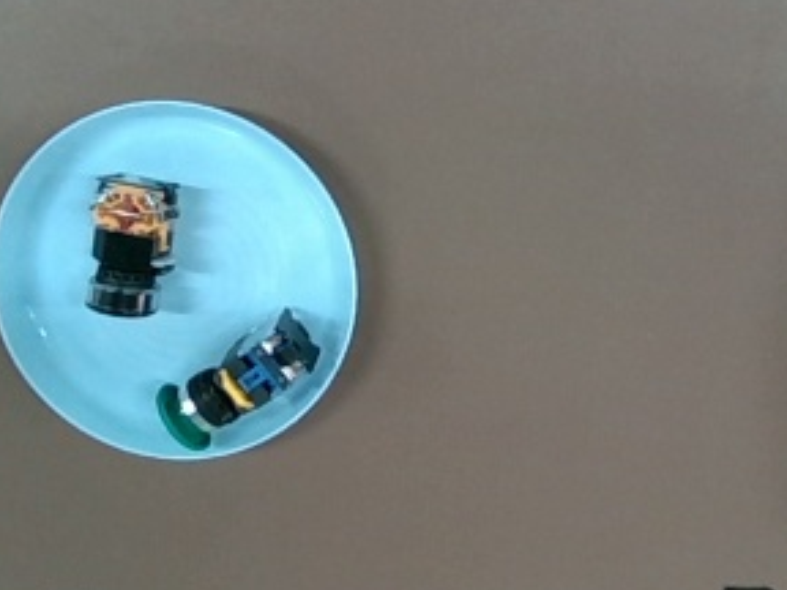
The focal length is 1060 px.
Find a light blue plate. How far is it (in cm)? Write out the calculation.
Location: (263, 244)
Edges: (41, 149), (304, 412)
Size in the image = sqrt((304 - 41)^2 + (412 - 149)^2) = 372 px
Real size: about 18.5 cm
Distance from the camera = focal length * real size / size in the image = 1060 * 18.5 / 372 = 52.7 cm
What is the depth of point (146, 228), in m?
0.513
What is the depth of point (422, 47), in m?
0.522
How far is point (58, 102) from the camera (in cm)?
53.2
